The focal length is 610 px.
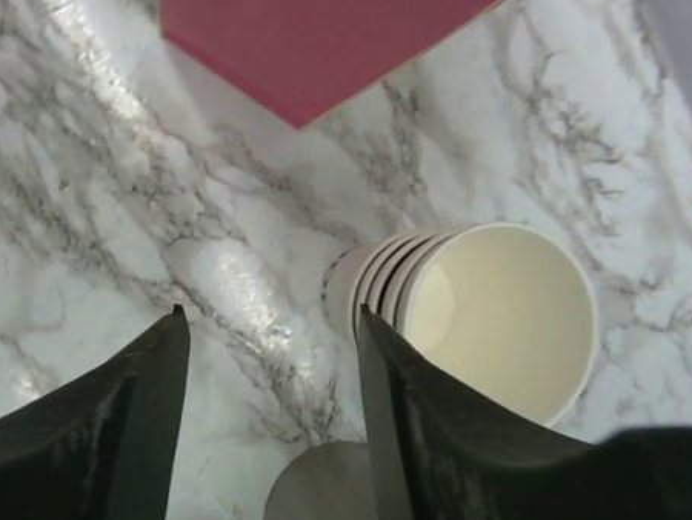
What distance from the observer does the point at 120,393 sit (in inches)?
3.67

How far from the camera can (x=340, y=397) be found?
1.378 feet

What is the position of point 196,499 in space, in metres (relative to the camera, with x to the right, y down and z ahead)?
(-0.100, 0.159, 0.395)

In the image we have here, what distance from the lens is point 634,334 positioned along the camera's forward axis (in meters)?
0.487

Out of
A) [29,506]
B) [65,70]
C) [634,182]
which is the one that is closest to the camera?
[29,506]

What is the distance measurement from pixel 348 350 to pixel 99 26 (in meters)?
0.265

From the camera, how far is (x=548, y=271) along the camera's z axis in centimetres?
26.6

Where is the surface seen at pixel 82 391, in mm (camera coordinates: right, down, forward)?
(-42, 21, 94)

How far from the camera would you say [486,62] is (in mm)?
438

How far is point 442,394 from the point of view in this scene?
0.095m

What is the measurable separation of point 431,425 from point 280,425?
34.4cm

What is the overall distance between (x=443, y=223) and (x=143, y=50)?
9.17 inches

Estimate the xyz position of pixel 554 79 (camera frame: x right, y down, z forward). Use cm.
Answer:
(15.3, -13.3, 45.4)

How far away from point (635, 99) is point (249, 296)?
33.0 cm

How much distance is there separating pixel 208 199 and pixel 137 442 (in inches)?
11.81

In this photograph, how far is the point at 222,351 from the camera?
0.395 m

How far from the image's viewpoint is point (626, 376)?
487 millimetres

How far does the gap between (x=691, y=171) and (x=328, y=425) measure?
0.346 m

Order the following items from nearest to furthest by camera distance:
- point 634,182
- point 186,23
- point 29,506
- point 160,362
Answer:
point 29,506, point 160,362, point 186,23, point 634,182

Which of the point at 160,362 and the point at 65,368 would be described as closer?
the point at 160,362

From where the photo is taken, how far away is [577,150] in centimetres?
46.3

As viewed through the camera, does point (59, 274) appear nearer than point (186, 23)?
No

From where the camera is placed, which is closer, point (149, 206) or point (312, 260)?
point (149, 206)
